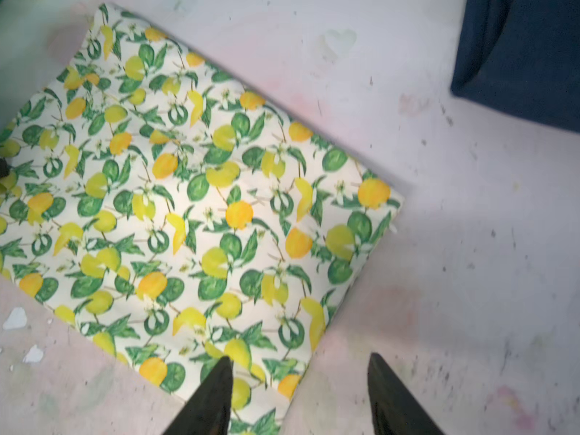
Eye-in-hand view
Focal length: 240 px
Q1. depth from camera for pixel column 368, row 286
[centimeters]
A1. Maybe 19.4 cm.

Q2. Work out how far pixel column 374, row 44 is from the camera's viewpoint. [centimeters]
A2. Its depth is about 26.2 cm.

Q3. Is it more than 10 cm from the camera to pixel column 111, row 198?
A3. Yes.

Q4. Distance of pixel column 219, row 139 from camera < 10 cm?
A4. No.

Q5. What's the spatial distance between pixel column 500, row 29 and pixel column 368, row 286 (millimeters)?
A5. roughly 246 mm

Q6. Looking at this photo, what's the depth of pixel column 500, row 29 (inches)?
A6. It's about 8.7 in away.

